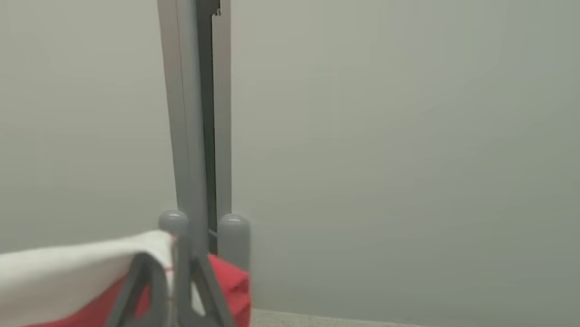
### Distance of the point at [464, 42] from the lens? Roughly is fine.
roughly 49 cm

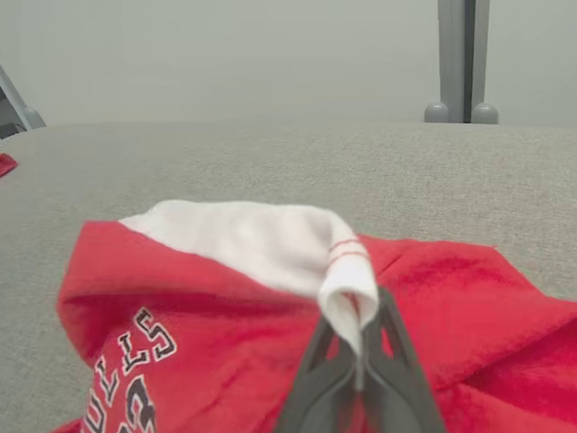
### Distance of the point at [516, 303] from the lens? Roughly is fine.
roughly 14 cm

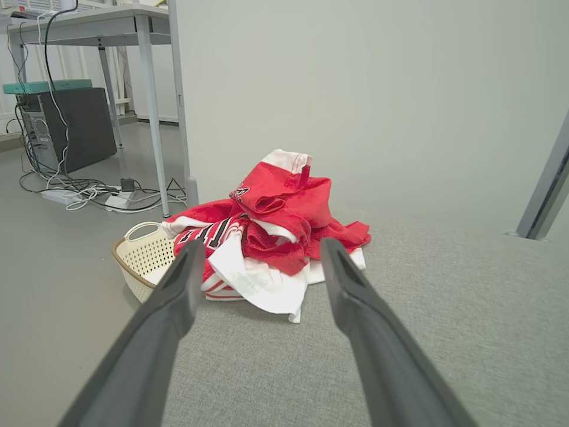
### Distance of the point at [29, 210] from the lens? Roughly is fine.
roughly 127 cm

